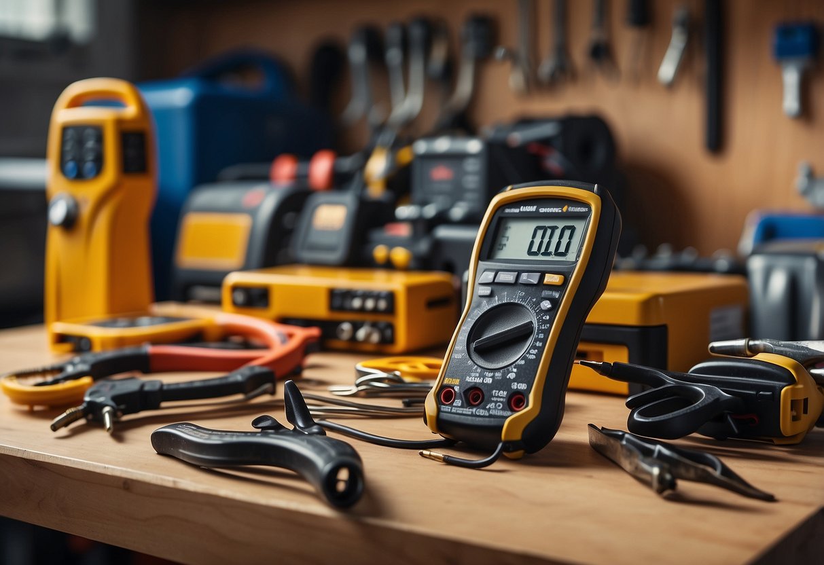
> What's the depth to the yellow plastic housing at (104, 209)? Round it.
1.3 metres
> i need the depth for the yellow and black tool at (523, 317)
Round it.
0.8 metres
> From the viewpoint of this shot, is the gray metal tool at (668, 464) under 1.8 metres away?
yes
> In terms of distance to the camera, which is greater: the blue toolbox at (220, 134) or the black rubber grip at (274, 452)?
the blue toolbox
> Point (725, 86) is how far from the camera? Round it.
1.5 metres
